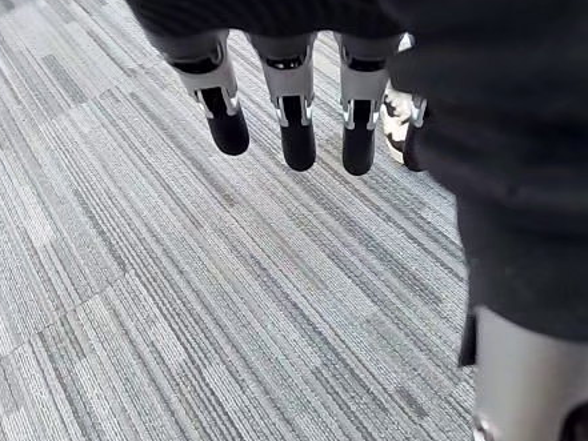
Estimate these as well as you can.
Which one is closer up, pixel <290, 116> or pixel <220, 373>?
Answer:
Pixel <290, 116> is closer.
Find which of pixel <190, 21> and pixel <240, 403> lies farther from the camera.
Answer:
Pixel <240, 403>, it's more distant.
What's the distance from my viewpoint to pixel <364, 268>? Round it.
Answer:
Depth: 60 centimetres.
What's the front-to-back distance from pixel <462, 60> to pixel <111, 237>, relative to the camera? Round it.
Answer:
Pixel <111, 237> is 67 centimetres farther back.
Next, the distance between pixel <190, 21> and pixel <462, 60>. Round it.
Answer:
Just about 5 centimetres.
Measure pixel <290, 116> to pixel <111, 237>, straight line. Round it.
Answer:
Straight line: 64 centimetres.
